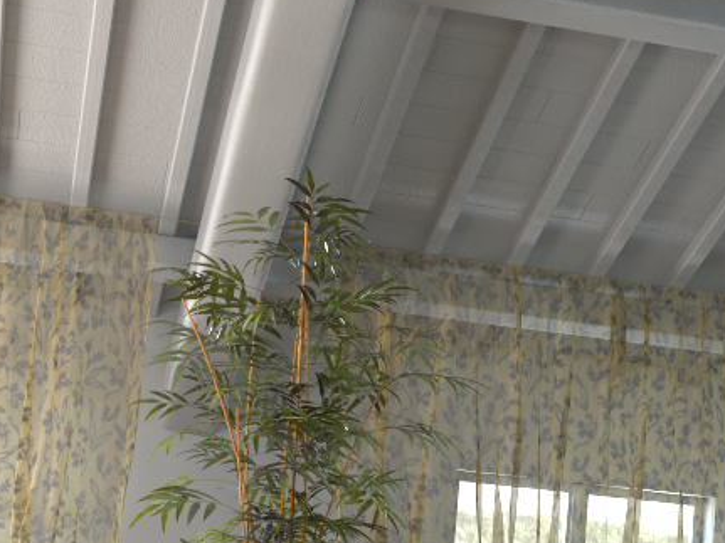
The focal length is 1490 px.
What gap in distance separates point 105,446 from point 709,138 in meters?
7.95

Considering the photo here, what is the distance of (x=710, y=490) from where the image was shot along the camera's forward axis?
1233 cm

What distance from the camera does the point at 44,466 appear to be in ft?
40.4

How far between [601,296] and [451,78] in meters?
6.61

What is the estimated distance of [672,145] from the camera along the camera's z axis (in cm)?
668

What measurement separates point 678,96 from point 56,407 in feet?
24.3

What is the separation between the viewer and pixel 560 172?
6.82m

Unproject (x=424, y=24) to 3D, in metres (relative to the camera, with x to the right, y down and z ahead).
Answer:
(0.25, -0.99, 6.07)

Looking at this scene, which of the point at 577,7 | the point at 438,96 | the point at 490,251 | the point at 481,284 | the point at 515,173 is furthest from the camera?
the point at 481,284

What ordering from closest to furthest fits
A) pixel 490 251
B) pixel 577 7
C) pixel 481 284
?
pixel 577 7 → pixel 490 251 → pixel 481 284

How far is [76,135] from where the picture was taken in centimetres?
666

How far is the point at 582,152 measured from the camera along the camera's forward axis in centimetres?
671

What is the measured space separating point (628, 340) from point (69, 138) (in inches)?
276

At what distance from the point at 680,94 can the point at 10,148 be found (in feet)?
9.74

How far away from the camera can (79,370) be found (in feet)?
43.7

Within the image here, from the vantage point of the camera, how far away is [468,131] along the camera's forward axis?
21.9ft

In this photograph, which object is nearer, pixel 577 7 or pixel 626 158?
pixel 577 7

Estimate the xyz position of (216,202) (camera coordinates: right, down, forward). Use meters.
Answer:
(-0.60, -0.28, 6.18)

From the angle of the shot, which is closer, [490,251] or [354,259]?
[354,259]

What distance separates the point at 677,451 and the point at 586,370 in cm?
102

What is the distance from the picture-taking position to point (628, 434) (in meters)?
12.7

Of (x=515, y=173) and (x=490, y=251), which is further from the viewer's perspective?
(x=490, y=251)

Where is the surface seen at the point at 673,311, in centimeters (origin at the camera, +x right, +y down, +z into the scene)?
(262, 34, 1259)
